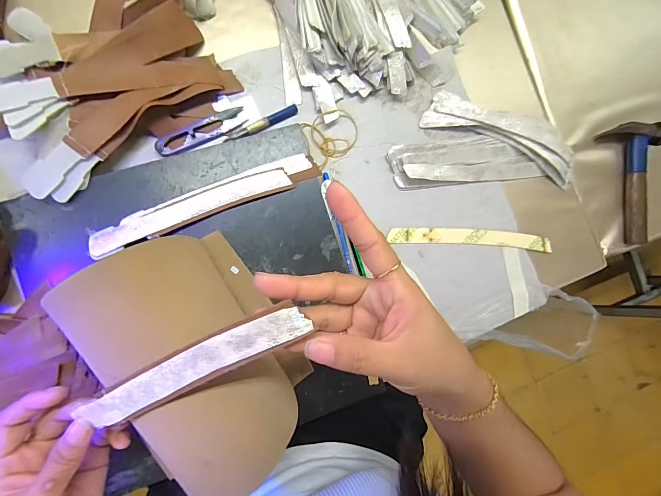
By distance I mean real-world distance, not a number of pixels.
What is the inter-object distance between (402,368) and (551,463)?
0.23m

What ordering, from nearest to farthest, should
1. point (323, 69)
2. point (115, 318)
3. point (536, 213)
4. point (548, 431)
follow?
point (115, 318) → point (323, 69) → point (536, 213) → point (548, 431)

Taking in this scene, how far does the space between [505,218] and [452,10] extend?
0.25 metres

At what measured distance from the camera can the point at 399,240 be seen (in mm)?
402

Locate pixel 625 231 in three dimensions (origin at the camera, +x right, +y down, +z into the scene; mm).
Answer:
(387, -22, 448)

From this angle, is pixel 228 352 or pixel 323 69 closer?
pixel 228 352

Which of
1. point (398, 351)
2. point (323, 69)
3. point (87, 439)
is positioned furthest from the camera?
point (323, 69)

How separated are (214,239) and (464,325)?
29.7 cm

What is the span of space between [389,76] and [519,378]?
1186 mm

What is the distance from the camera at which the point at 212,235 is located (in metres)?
0.34

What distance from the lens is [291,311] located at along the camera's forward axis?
202mm

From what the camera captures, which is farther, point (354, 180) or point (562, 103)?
point (562, 103)

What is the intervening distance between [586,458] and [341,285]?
1.59 m

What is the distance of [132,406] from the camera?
21.5 cm

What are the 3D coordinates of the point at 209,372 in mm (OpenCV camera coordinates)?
(-72, 74, 206)

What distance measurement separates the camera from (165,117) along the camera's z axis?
0.36 metres

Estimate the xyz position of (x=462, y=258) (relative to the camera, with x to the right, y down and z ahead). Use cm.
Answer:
(15.9, 1.2, 41.1)

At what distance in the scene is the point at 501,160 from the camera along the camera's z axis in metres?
0.41

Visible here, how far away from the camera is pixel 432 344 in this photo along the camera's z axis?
0.21m

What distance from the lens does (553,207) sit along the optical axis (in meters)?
0.43

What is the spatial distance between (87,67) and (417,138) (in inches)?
13.50

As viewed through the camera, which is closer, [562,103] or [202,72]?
[202,72]

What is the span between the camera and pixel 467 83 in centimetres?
41.8
